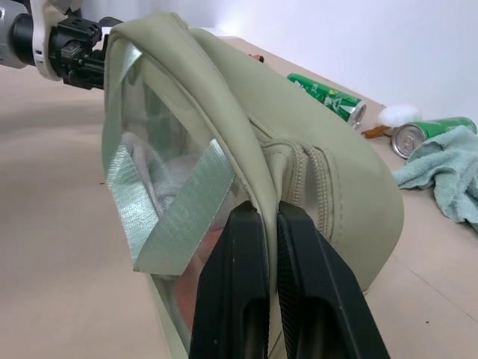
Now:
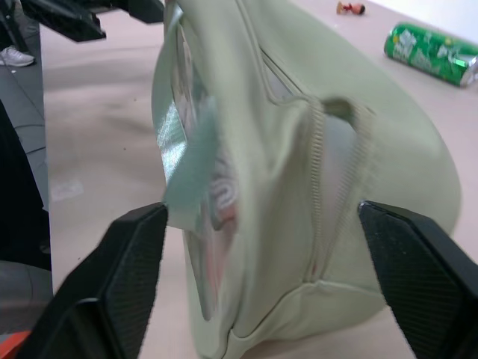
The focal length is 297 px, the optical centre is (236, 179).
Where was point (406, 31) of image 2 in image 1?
[297, 81]
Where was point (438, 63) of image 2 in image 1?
hidden
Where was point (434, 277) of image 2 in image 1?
on the gripper
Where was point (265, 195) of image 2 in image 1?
moved
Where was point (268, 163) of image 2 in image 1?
moved
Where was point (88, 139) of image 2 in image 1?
out of view
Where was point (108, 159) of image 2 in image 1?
out of view
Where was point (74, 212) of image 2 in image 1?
out of view
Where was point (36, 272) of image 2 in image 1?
out of view
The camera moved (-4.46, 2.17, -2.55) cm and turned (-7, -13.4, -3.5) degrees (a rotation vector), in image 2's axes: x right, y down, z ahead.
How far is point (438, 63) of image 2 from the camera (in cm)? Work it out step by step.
In image 1: hidden, so can't triangulate
Depth by eye ≈ 44.2 cm
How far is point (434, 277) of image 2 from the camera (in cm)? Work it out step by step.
In image 1: it moves with the camera, so can't triangulate
Depth by eye ≈ 6.5 cm
